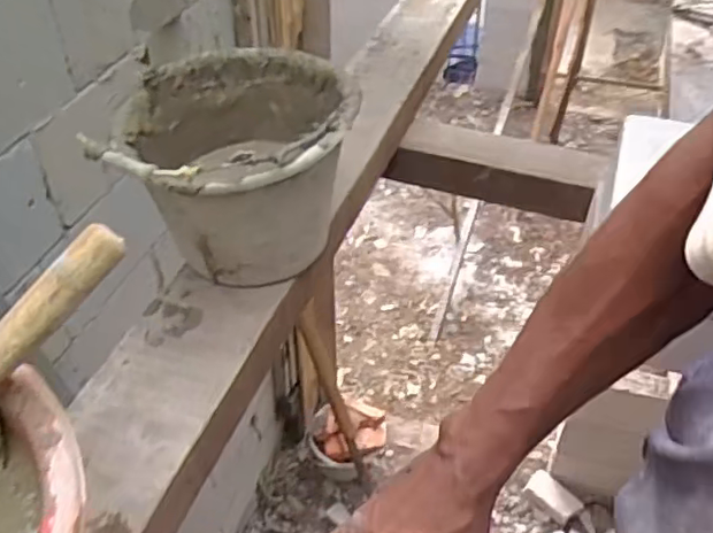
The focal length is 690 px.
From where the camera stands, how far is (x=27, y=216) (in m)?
1.052

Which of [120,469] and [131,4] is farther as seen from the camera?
[131,4]

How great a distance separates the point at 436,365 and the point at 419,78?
182.8 cm

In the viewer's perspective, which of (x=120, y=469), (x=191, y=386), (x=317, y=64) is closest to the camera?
(x=120, y=469)

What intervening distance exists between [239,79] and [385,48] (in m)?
0.506

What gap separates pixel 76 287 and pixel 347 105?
0.413 meters

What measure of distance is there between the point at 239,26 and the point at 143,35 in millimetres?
324

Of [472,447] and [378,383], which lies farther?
[378,383]

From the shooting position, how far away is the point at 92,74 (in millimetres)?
1126

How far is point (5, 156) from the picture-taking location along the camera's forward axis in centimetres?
100.1

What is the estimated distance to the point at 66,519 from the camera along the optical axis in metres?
0.396

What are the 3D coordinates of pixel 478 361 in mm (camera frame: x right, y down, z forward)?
(517, 401, 2905)

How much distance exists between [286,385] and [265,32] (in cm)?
127.4

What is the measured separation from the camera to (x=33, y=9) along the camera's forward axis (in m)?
0.994

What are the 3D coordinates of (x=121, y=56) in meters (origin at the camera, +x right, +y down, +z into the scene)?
(-0.407, -0.363, 1.190)

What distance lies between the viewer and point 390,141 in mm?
1140

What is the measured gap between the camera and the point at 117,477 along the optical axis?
651 mm

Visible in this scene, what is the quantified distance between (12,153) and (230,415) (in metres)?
0.544

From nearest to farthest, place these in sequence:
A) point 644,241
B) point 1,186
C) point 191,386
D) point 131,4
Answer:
point 644,241 → point 191,386 → point 1,186 → point 131,4

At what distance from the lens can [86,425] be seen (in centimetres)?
69.7

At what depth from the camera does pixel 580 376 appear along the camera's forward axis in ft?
1.291

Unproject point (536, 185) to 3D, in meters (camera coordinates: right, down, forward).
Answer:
(0.306, -0.138, 1.171)
